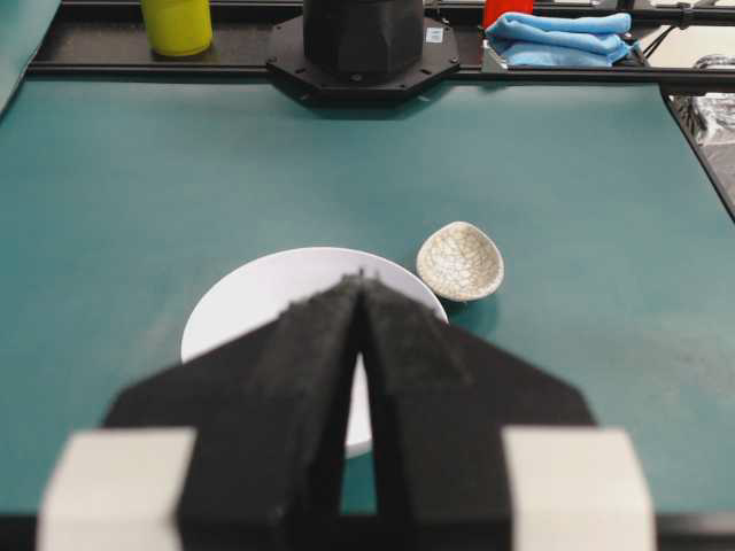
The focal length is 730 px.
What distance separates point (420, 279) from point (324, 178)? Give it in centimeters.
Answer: 16.3
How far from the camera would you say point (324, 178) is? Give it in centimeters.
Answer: 63.3
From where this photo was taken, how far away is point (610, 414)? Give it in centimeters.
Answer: 44.9
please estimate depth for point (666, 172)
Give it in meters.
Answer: 0.647
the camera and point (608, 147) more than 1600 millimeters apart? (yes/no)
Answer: No
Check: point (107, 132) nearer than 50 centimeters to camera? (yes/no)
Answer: No
